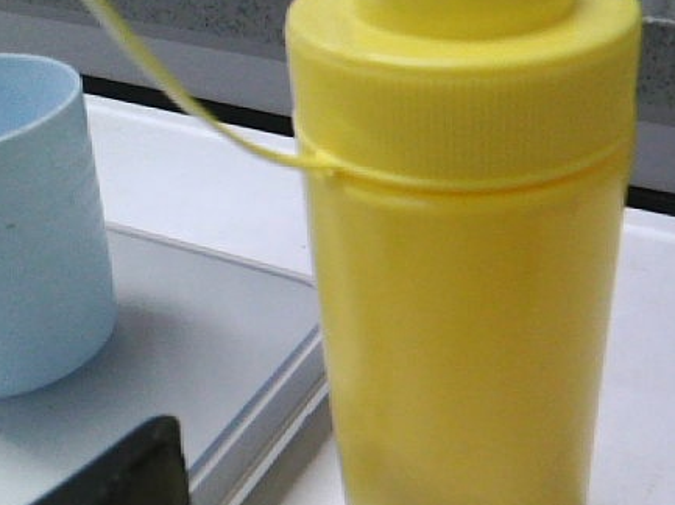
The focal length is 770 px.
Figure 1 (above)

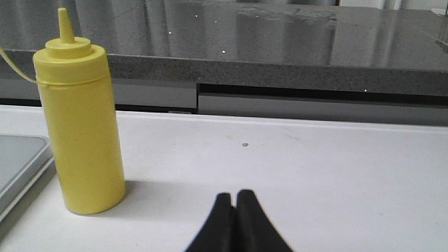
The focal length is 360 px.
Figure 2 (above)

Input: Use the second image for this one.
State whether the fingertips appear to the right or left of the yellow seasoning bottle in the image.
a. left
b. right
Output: b
